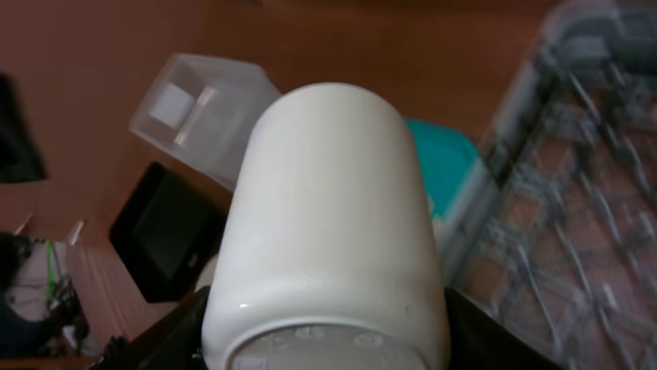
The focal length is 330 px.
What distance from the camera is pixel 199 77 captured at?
742mm

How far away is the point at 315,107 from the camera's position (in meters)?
0.10

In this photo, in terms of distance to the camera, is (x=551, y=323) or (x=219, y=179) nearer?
(x=551, y=323)

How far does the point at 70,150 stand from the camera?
0.83 meters

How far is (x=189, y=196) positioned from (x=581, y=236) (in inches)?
24.10

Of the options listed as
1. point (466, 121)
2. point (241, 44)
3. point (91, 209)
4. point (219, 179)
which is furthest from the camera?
point (91, 209)

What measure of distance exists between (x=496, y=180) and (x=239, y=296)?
11.28 inches

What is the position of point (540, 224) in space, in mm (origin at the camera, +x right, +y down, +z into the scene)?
(204, 39, 314)

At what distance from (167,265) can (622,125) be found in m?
0.67

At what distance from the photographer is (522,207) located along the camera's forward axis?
1.077 ft

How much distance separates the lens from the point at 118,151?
2.970 ft

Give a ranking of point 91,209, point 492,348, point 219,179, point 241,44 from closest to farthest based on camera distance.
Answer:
1. point 492,348
2. point 219,179
3. point 241,44
4. point 91,209

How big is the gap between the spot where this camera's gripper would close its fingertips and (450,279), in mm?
241

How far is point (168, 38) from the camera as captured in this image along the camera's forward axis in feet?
2.93

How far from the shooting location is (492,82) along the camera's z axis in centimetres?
40.7

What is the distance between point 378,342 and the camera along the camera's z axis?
65 millimetres

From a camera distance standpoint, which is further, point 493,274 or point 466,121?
point 466,121

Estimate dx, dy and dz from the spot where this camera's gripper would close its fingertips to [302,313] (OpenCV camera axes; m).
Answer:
(-0.004, -0.010, -0.032)

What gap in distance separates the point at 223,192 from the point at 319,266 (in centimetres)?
56.6

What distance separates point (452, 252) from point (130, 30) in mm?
920

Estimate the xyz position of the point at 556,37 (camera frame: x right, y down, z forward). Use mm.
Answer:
(199, -125, 283)

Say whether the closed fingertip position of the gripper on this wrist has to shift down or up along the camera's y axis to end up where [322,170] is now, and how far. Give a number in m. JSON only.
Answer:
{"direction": "up", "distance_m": 0.038}

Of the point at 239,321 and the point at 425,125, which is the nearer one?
the point at 239,321

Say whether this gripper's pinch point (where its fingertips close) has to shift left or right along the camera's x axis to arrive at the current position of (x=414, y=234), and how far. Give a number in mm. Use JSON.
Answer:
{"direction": "right", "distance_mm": 21}

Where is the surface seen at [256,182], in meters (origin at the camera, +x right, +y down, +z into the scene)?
(-0.018, 0.000, 0.086)

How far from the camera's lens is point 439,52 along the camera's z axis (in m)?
0.47
